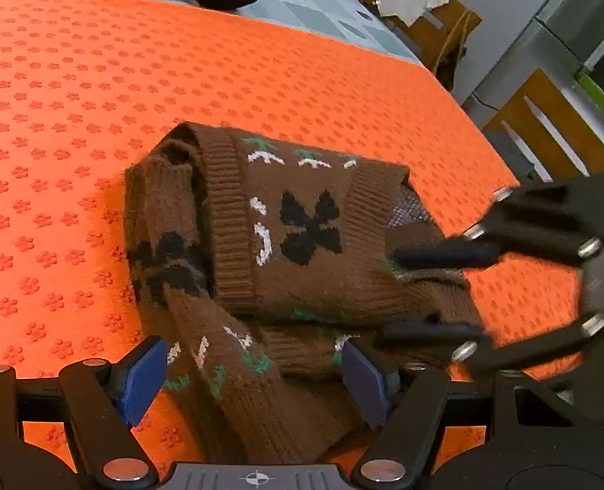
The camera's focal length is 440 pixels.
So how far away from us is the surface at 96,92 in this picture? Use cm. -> Around 32.7 cm.
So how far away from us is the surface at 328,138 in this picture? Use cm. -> Around 45.3 cm.
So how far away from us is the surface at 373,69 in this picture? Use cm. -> Around 65.9 cm.
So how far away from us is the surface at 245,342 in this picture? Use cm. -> Around 20.5 cm.
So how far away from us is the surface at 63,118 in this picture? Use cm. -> Around 29.3 cm.
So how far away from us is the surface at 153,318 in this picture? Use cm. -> Around 22.1 cm.
